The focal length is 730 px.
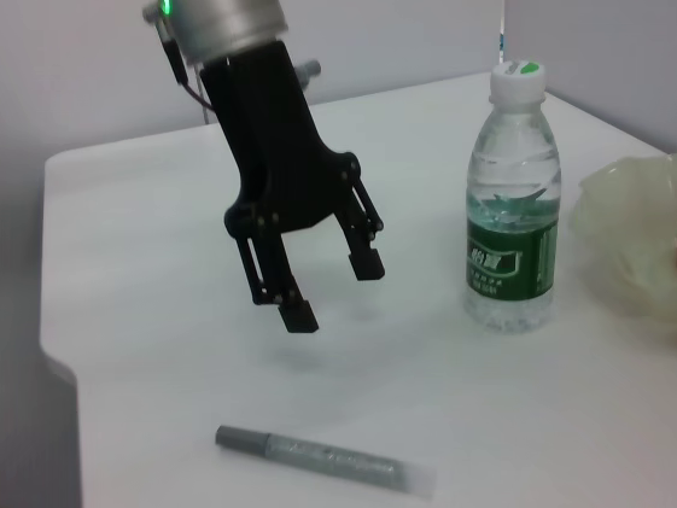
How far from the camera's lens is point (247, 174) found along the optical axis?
41.5 centimetres

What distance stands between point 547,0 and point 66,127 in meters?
0.583

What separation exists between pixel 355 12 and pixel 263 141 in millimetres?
566

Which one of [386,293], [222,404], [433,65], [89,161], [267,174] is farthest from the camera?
[433,65]

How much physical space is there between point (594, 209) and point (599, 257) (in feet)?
0.141

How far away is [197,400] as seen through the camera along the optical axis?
47.5cm

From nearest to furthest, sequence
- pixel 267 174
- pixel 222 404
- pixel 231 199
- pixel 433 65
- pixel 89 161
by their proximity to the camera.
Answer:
pixel 267 174, pixel 222 404, pixel 231 199, pixel 89 161, pixel 433 65

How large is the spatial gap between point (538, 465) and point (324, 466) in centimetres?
11.9

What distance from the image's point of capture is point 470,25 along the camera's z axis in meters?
0.964

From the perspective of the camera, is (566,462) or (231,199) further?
(231,199)

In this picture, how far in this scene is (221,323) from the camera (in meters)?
0.545

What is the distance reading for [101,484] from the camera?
16.55 inches

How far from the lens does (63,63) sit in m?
0.826

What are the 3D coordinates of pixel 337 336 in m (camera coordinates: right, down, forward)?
(-0.001, 0.059, 0.521)

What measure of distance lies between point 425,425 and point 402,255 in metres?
0.199

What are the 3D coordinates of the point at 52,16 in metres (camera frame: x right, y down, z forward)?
(-0.306, -0.255, 0.799)

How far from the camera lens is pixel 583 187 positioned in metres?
0.567

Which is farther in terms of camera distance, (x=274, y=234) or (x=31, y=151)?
(x=31, y=151)

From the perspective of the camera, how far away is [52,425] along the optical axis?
101.5 cm

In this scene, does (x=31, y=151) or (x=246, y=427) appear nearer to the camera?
(x=246, y=427)

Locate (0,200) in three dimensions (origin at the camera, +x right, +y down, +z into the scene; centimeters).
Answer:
(-39.1, -6.1, 86.4)

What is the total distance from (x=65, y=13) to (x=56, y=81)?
0.245 ft

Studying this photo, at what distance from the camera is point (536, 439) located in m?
0.421
